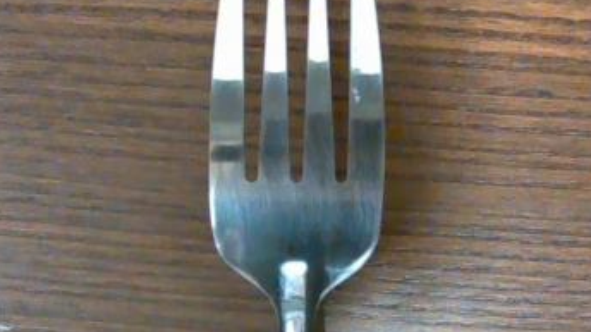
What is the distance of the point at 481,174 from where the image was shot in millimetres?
97

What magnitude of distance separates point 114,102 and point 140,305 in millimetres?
35

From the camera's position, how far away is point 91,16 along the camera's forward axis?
92 millimetres

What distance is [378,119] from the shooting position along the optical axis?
0.307 feet

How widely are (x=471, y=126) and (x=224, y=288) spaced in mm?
51

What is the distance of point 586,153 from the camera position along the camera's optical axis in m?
0.097

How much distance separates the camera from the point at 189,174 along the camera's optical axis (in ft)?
0.313

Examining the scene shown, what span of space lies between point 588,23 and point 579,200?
0.031 metres

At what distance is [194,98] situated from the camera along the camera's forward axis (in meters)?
0.094

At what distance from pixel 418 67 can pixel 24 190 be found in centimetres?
7.0

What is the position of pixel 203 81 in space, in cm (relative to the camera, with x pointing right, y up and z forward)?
(-1.6, 1.4, 9.4)

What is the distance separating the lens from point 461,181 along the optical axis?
0.097 m

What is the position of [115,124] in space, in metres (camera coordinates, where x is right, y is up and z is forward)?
(-0.030, 0.007, 0.094)

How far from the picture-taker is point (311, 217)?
9.2cm

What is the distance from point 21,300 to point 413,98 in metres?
0.076

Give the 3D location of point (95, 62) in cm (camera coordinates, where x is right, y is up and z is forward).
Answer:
(-3.4, 1.7, 9.4)

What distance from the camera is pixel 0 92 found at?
9.3 cm

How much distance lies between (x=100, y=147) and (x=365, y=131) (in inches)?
1.76
